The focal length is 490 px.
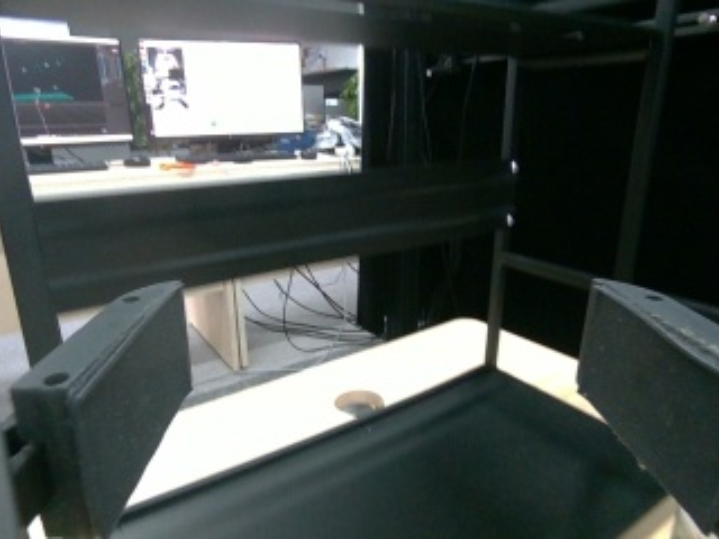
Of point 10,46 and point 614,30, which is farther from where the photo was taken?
point 10,46

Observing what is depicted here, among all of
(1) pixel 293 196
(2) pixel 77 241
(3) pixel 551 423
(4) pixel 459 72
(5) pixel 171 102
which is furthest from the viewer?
(5) pixel 171 102

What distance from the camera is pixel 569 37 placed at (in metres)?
0.308

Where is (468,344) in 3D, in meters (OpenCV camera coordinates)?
(0.124, 0.086, 0.563)

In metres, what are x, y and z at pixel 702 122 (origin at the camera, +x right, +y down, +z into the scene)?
(0.624, -0.269, 0.903)

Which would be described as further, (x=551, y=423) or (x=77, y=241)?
(x=551, y=423)

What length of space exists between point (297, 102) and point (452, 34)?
5.740 ft

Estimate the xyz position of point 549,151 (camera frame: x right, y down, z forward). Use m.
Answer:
(0.439, -0.274, 1.142)

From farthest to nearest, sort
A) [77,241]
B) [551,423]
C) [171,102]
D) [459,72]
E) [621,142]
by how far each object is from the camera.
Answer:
[171,102] → [459,72] → [621,142] → [551,423] → [77,241]

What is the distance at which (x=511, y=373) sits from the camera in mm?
486

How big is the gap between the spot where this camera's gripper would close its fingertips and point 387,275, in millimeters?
1439

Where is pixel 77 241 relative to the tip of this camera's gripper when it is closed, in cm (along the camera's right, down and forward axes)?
(-14.5, -2.0, 12.0)

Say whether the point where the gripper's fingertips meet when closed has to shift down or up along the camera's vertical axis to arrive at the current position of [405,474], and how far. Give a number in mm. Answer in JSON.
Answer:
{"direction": "down", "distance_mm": 135}

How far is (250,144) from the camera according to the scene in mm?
1887

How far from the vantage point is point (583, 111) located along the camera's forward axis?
1068 mm

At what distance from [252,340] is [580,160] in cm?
136.5

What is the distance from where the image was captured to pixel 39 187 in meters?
1.224

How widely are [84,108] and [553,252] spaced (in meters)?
1.533

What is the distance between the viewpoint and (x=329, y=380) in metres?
0.479

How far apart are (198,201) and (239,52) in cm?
176.7

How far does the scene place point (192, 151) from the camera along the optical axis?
177.4 centimetres

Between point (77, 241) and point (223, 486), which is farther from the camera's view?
point (223, 486)

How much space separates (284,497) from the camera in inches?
12.34

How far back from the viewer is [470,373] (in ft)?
1.507

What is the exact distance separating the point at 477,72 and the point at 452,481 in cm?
112.0

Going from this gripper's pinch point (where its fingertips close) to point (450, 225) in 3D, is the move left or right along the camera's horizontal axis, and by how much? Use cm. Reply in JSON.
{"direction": "right", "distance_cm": 6.1}

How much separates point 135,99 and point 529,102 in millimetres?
1340
